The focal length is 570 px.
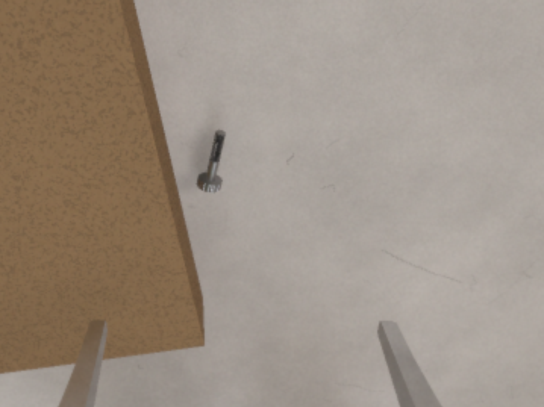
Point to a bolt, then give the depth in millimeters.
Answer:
(211, 176), 216 millimeters

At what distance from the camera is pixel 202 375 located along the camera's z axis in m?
0.29

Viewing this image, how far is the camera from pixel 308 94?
0.21 metres

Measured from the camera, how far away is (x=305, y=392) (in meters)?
0.30

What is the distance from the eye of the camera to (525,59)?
21.4 cm

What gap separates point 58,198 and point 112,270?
3.5 centimetres

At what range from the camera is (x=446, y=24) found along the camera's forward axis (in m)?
0.20

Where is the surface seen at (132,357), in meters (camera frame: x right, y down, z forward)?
(-0.069, 0.076, 0.275)

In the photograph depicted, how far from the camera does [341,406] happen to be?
31.3 cm

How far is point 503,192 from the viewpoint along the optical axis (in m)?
0.24

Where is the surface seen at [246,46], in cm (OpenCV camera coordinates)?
(-0.9, -5.4, 19.7)

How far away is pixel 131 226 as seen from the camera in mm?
195
